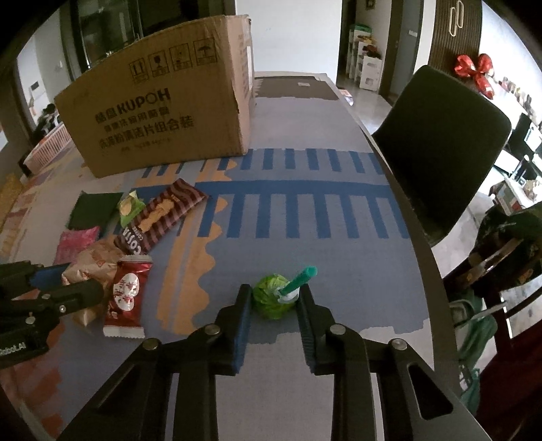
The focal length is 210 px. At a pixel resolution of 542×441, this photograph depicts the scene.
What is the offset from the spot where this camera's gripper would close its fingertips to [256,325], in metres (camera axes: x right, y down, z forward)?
(-0.012, 0.020, -0.010)

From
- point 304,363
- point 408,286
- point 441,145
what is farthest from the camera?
point 441,145

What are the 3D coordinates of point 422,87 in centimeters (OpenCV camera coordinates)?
(43.3, -42.4, 37.6)

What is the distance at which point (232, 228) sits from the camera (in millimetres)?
160

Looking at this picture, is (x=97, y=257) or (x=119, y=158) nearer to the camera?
(x=97, y=257)

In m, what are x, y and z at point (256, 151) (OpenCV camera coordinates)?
(-0.019, -0.089, 0.218)

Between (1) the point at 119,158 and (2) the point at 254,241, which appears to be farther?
(1) the point at 119,158

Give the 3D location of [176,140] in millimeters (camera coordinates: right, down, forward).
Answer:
(-101, -96, 186)

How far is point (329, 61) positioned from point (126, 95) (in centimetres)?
130.9

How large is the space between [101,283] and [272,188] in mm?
162

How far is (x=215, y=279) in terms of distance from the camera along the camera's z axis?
5.40 inches

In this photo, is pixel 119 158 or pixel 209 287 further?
pixel 119 158

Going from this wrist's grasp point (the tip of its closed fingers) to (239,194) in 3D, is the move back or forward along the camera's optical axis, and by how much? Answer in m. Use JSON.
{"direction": "forward", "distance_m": 0.051}

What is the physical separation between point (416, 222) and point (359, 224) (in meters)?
0.06

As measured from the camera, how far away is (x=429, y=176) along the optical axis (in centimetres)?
42.0

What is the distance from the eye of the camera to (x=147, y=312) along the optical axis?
0.12 meters

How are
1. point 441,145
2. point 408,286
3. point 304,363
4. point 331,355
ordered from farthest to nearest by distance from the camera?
1. point 441,145
2. point 408,286
3. point 304,363
4. point 331,355

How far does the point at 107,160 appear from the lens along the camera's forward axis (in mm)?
192

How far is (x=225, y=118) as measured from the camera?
0.17 meters

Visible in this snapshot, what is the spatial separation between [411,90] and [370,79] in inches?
118.52

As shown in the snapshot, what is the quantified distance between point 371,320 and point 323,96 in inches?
14.88

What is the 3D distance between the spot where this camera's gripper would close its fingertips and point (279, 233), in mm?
45

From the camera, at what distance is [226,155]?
0.21 meters

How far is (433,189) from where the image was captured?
41.6cm

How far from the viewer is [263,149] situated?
220 millimetres

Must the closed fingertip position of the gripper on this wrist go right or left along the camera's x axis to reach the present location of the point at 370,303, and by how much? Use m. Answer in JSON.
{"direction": "right", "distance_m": 0.063}
